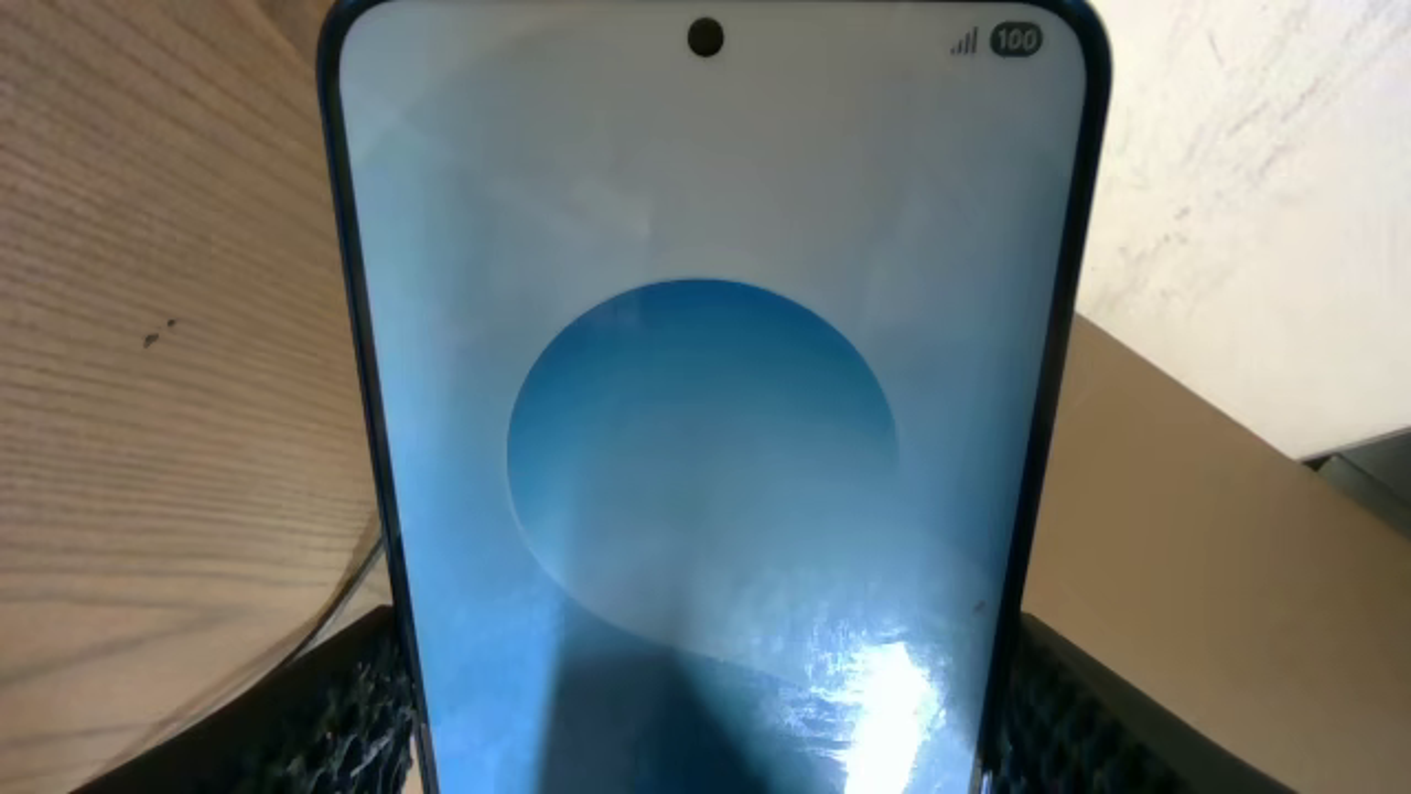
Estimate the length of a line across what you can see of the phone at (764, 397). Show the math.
Physical size ~ 7.4 cm
Opposite edges: (364, 397), (1054, 397)
Size in pixels = 1054 - 364 = 690 px
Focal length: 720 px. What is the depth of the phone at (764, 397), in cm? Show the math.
Depth = focal length * physical size / size in pixels = 720 * 7.4 / 690 = 7.7 cm
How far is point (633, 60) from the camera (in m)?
0.067
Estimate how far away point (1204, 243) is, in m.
0.560
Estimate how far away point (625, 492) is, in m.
0.080
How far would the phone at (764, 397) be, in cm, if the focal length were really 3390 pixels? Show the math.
Depth = focal length * physical size / size in pixels = 3390 * 7.4 / 690 = 36.4 cm
